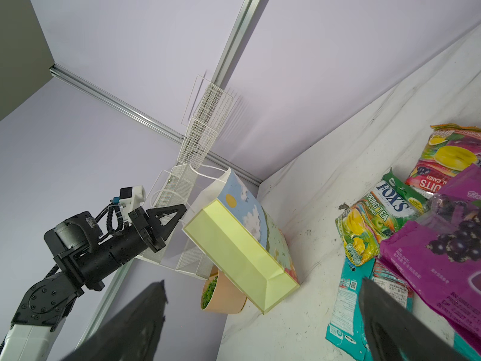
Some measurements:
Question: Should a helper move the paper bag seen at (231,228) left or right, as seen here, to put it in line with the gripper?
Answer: right

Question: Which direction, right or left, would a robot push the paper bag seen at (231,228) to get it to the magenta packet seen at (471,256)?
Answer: right

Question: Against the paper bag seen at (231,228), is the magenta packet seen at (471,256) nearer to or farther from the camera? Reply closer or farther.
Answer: closer

